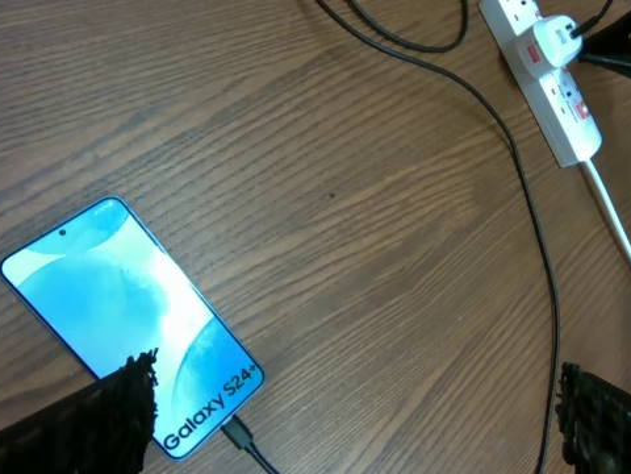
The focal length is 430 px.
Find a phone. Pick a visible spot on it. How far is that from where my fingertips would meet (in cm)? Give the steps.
Where the fingertips would meet: at (357, 389), depth ≈ 9.5 cm
Phone: at (95, 277), depth ≈ 25.4 cm
Forward = object depth - fingertip depth = 25.4 - 9.5 = 15.9 cm
Right of the fingertips ≈ -15.8 cm
Down from the fingertips ≈ -1.0 cm
Distance = sqrt(forward^2 + right^2 + down^2) = sqrt(15.9^2 + (-15.8)^2 + (-1.0)^2) = 22.4 cm
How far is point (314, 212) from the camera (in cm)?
33.4
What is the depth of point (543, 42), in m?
0.413
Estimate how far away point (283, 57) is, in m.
0.341
